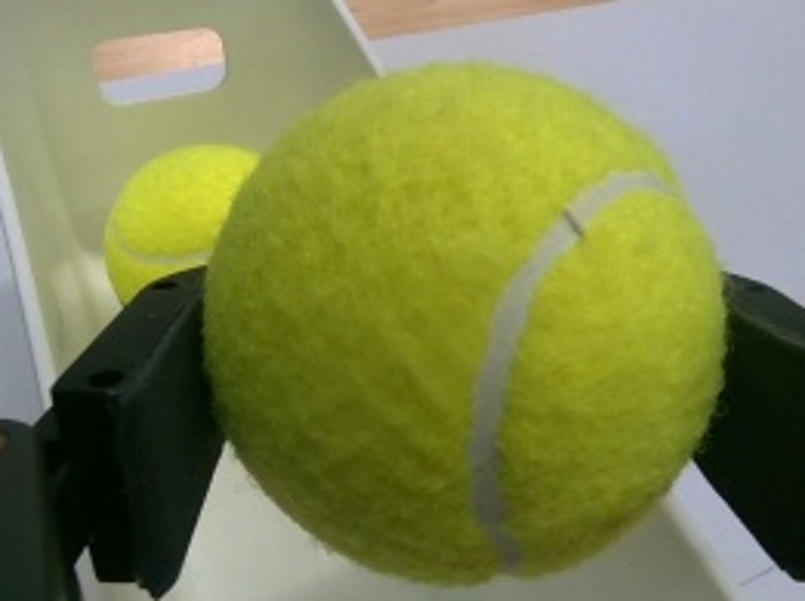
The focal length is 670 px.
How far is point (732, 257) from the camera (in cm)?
28.9
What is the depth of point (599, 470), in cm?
7.6
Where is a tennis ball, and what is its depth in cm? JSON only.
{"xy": [464, 328], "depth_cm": 7.0}
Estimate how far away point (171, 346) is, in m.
0.085
